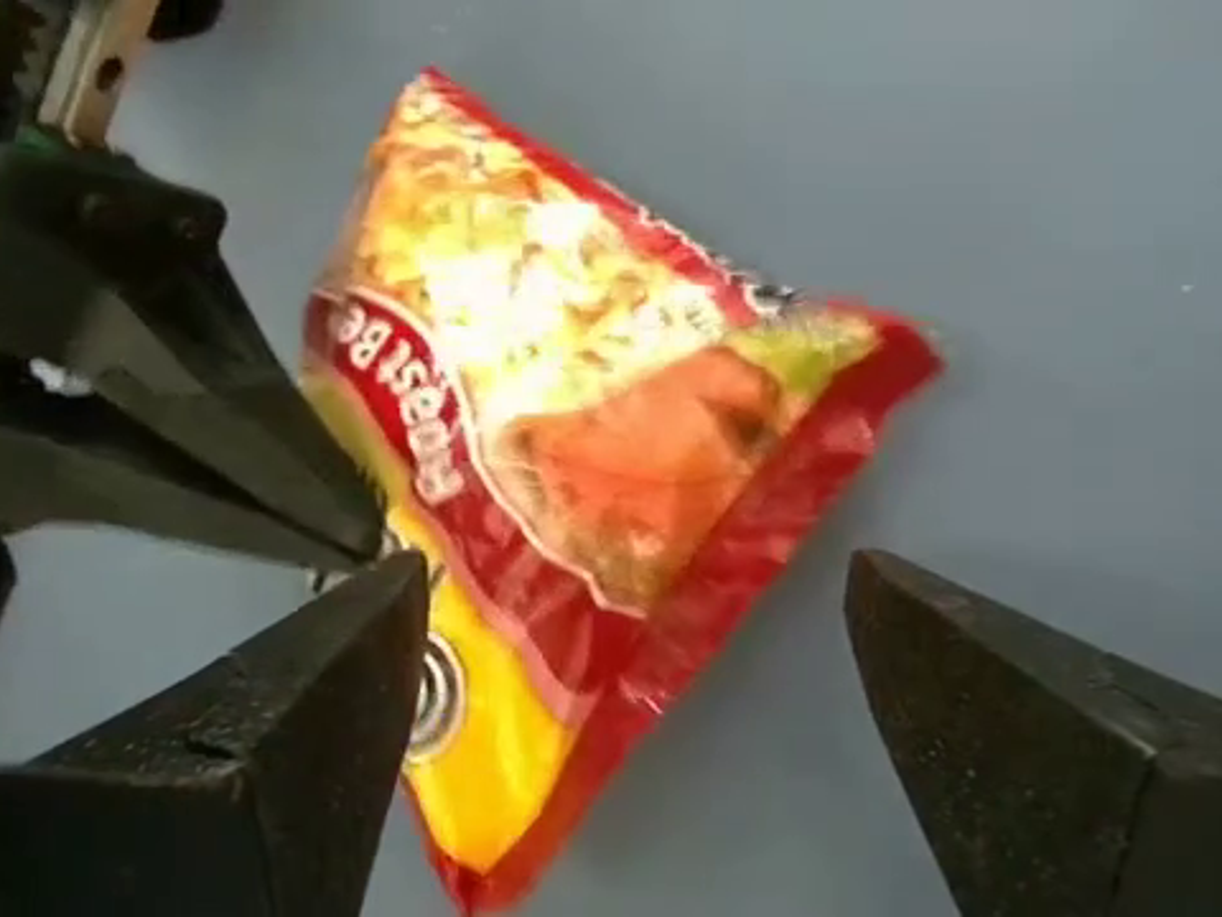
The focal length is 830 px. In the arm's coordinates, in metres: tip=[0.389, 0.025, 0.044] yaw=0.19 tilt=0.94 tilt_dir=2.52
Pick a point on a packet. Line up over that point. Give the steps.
Packet: pixel (602, 408)
Spot straight below the gripper: (762, 604)
Gap right in the image ≈ -0.017 m
Gap up in the image ≈ 0.031 m
Image right, in the arm's axes = (cos(yaw), sin(yaw)) = (cos(0.19), sin(0.19)) = (0.982, 0.189)
Image up, in the arm's axes = (-sin(yaw), cos(yaw)) = (-0.189, 0.982)
Move = gap right × image right + gap up × image up = -0.017 × (0.982, 0.189) + 0.031 × (-0.189, 0.982) = (-0.023, 0.027) m
Target = tip + move = (0.389, 0.025) + (-0.023, 0.027) = (0.366, 0.052) m
Distance to move = √((-0.023)² + 0.027²) = 0.035 m
Lined up to begin with (within 0.02 m)? 0.035 ≥ 0.02, so no
